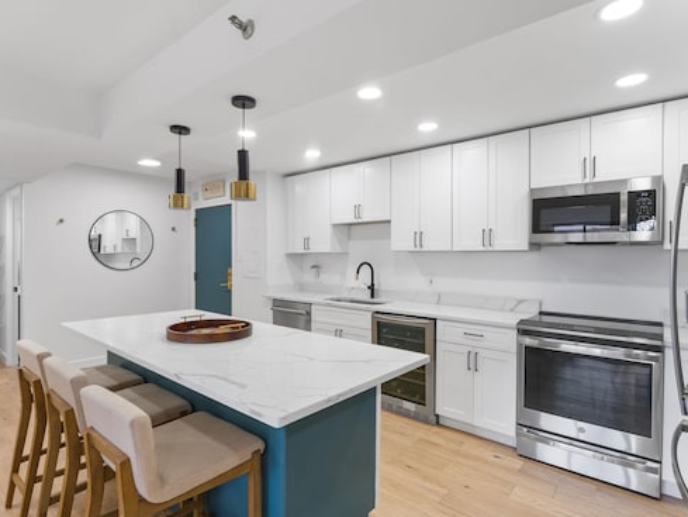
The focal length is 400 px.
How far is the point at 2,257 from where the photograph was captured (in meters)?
5.45

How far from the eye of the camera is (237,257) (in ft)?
15.9

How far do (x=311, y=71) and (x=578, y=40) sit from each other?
120 centimetres

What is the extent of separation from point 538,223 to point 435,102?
3.87 feet

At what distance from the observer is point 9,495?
217cm

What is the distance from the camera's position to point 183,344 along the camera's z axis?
2112 millimetres

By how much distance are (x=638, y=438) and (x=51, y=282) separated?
5390mm

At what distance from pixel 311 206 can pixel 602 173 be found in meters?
2.78

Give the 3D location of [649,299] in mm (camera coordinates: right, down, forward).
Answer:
(2078, 277, 2768)

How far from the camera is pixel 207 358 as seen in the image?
1852 millimetres

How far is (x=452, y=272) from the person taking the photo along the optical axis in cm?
376

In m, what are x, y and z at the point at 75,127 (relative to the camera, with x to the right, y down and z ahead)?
(-1.83, -0.89, 2.74)

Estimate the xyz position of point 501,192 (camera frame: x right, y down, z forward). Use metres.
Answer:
(1.23, -0.51, 3.15)

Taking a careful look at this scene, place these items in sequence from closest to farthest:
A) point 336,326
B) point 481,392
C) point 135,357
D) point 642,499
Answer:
point 135,357
point 642,499
point 481,392
point 336,326

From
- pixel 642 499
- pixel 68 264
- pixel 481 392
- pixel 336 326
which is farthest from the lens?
pixel 68 264

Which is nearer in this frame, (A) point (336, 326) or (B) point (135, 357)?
(B) point (135, 357)

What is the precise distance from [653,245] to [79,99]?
404 cm

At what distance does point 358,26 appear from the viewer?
1.45 metres

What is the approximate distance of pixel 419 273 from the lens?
3989mm

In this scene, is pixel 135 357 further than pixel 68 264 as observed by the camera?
No

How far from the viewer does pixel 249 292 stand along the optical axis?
4.76 m

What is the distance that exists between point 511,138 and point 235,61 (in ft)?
7.16

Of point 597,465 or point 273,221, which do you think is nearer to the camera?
point 597,465
